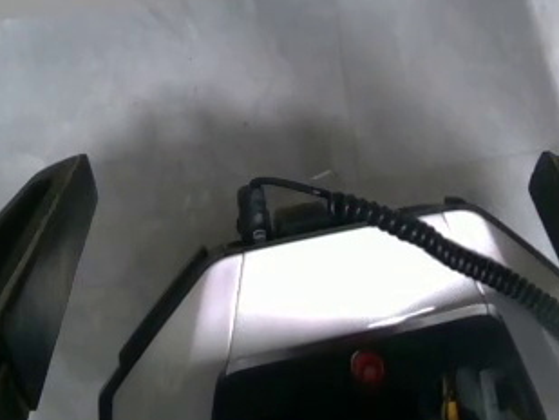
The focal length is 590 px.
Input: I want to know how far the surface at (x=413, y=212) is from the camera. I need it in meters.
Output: 0.492 meters
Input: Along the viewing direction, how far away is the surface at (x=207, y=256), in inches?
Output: 19.3 inches
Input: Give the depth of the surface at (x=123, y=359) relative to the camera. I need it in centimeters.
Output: 49.5 centimeters
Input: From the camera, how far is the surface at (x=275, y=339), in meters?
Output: 0.490 meters
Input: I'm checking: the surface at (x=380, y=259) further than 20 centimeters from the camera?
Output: yes
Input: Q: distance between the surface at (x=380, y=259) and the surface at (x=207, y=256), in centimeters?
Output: 14.4 centimeters
